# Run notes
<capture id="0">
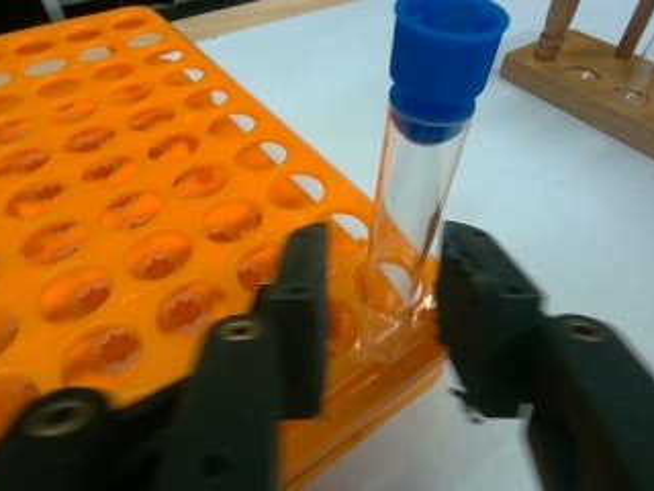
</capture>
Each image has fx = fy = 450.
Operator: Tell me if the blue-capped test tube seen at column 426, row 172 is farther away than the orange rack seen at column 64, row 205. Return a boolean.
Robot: False
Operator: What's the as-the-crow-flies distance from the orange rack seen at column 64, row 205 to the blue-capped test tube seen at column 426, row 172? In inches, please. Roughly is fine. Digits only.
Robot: 5
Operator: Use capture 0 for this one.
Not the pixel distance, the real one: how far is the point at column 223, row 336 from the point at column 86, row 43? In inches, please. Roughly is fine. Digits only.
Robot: 8
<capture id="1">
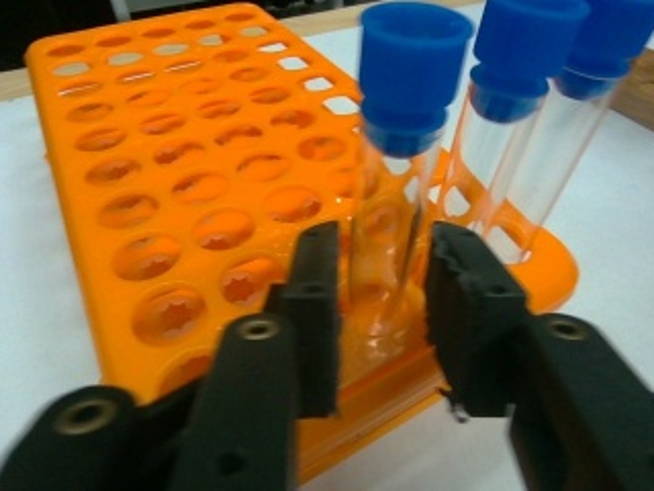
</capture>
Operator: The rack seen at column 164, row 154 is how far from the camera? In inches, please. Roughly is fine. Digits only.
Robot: 6
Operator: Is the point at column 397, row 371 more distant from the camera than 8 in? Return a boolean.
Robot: False
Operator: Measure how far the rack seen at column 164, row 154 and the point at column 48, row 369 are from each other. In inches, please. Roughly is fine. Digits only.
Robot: 3
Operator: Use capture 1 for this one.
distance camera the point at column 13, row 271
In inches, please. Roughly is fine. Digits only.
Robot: 7
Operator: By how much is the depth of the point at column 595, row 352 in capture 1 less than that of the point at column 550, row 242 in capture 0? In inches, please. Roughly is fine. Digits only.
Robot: 5
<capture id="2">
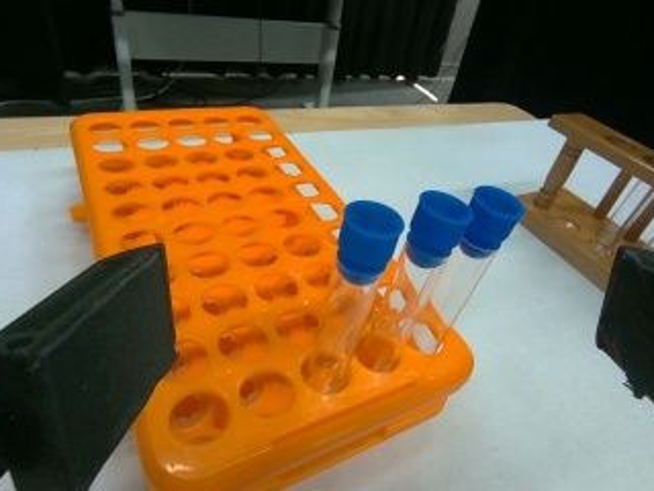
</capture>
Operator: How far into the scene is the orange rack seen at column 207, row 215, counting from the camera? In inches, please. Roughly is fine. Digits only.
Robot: 9
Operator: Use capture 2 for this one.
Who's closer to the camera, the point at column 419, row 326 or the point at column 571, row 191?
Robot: point at column 419, row 326
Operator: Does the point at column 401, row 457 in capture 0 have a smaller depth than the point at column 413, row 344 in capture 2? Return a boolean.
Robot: True
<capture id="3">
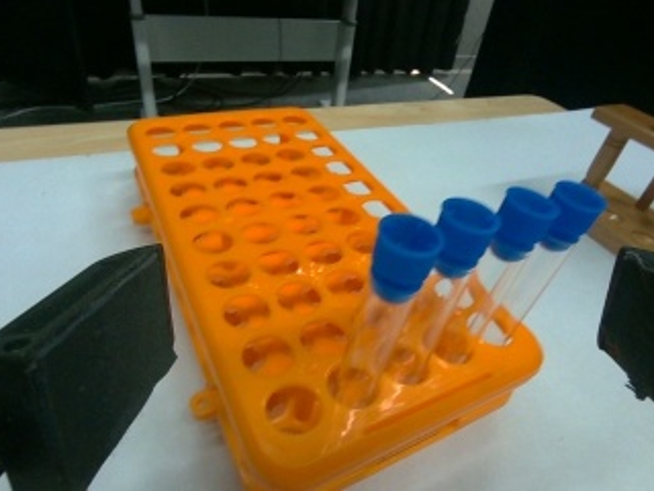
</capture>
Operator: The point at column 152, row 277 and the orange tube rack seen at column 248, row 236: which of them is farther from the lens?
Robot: orange tube rack seen at column 248, row 236
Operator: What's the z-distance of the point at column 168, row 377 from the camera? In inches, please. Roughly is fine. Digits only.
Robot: 8
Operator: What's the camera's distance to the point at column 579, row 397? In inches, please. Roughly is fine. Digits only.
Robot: 9
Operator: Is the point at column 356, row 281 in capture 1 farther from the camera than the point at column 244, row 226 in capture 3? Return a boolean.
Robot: False
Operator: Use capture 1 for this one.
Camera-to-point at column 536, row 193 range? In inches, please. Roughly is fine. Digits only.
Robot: 4
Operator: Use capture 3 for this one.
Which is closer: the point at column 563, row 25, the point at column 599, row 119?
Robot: point at column 599, row 119
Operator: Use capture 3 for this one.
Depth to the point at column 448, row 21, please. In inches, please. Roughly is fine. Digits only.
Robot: 92
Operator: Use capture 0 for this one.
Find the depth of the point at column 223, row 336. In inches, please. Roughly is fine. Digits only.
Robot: 3
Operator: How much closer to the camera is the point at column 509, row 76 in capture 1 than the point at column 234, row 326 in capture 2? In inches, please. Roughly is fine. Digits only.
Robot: 4
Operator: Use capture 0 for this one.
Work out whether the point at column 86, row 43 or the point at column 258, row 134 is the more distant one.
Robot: point at column 86, row 43
